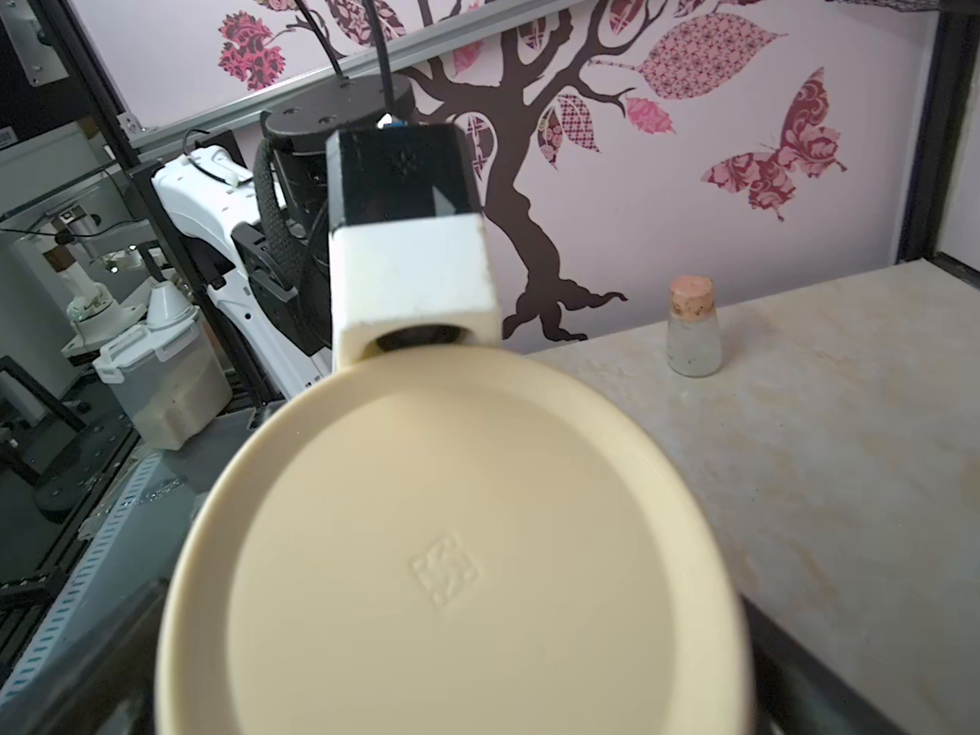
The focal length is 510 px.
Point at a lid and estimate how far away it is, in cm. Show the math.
Location: (451, 603)
Edge pixels: (177, 565), (723, 565)
Span in the image = 723 - 177 = 546 px
Real span ~ 7.6 cm
Distance from the camera = focal length * real span / span in the image = 510 * 7.6 / 546 = 7.1 cm
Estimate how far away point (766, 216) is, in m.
0.731
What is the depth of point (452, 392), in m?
0.091
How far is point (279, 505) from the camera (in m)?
0.080
